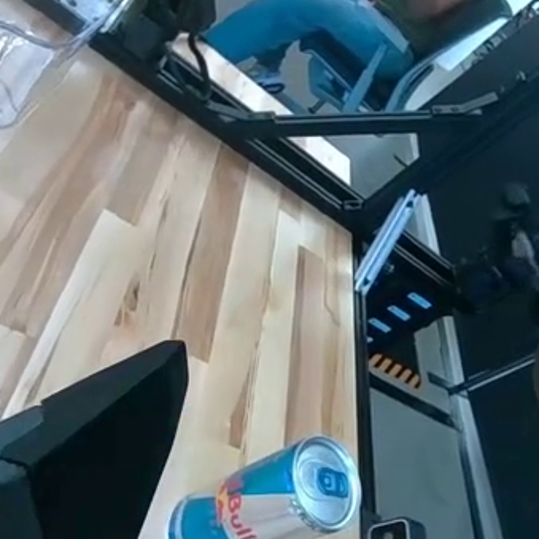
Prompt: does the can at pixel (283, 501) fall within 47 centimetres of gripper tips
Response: yes

